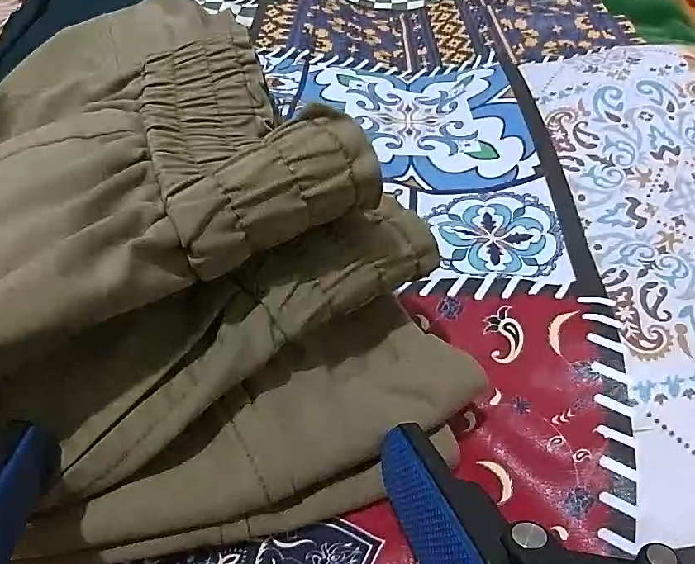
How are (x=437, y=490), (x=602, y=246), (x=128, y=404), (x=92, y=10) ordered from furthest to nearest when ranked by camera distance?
1. (x=92, y=10)
2. (x=602, y=246)
3. (x=128, y=404)
4. (x=437, y=490)

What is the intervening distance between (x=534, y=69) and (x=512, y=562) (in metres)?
0.272

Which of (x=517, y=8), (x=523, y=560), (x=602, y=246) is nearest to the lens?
(x=523, y=560)

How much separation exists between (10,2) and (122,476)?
121.9cm

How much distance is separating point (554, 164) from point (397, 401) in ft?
0.490

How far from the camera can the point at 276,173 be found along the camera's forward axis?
0.123 metres

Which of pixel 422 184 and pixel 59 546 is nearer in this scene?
pixel 59 546

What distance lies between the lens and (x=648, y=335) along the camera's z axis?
0.479 feet

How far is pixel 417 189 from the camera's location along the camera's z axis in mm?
239

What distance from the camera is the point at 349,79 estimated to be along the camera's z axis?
1.007 ft

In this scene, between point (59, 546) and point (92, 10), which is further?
point (92, 10)

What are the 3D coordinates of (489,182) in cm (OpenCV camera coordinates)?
(6.9, -4.7, 23.4)

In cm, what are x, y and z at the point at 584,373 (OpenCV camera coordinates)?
(7.6, 2.7, 14.7)

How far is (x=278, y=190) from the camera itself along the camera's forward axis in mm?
122

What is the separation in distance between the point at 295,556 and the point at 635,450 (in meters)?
0.100

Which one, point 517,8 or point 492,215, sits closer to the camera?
point 492,215

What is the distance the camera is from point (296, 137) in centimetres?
13.1

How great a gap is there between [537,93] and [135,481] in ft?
0.857

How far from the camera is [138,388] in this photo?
0.376 ft

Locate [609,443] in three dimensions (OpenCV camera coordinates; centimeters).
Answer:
(7.9, 4.4, 13.0)

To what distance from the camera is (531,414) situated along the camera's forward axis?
14.4 centimetres

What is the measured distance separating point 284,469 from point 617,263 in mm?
142

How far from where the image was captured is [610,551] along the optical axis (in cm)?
11.0
